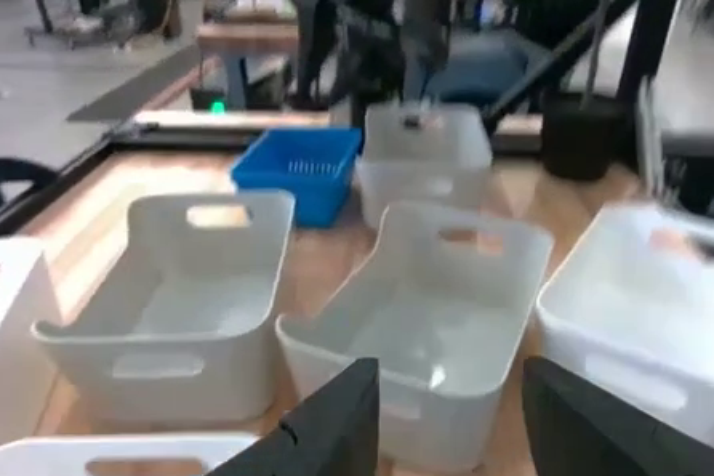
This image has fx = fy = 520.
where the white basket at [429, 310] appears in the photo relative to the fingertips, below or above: above
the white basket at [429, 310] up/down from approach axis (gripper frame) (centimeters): down: 11.2
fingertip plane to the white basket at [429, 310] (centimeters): 32.2
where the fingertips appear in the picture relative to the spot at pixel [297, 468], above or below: above
